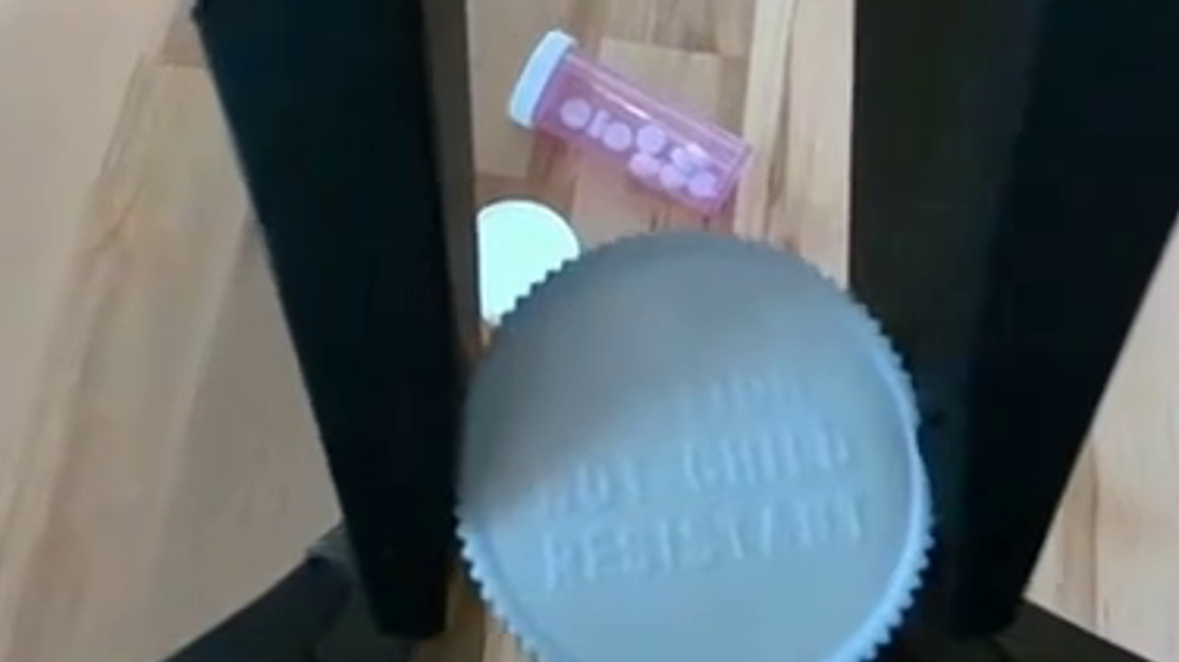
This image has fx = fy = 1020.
Give an estimate of the overall length of the pink bottle at x=578, y=101.
=> The estimated length of the pink bottle at x=578, y=101 is 2.6 inches.
Tell me the width of the white cap at x=694, y=484 in the real world.
=> The width of the white cap at x=694, y=484 is 1.2 inches.
For a two-finger grasp, how wide is the pink bottle at x=578, y=101?
=> Side to side, the width of the pink bottle at x=578, y=101 is about 0.8 inches.
Depth reading at the pink bottle at x=578, y=101?
=> The estimated depth of the pink bottle at x=578, y=101 from the camera is 11.1 inches.
